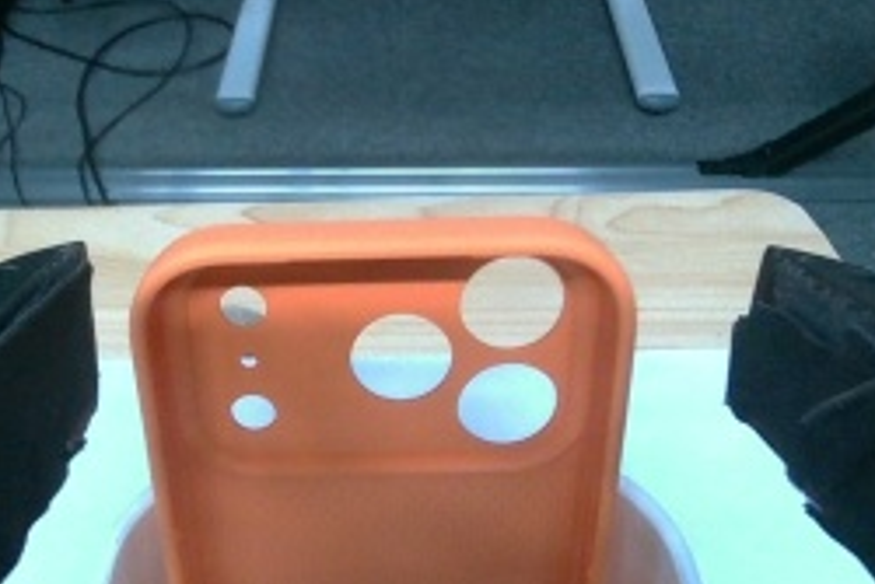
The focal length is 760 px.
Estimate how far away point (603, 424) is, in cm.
12.3
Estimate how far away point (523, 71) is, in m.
1.43
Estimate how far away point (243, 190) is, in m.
1.26
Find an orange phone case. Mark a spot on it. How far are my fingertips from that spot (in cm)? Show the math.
Where the fingertips would meet: at (398, 287), depth ~ 11.2 cm
Orange phone case: at (386, 522), depth ~ 13.5 cm
Forward = object depth - fingertip depth = 13.5 - 11.2 = 2.3 cm
Right of the fingertips ~ 0.0 cm
Down from the fingertips ~ 4.3 cm
Distance = sqrt(forward**2 + right**2 + down**2) = sqrt(2.3**2 + 0.0**2 + 4.3**2) = 4.9 cm
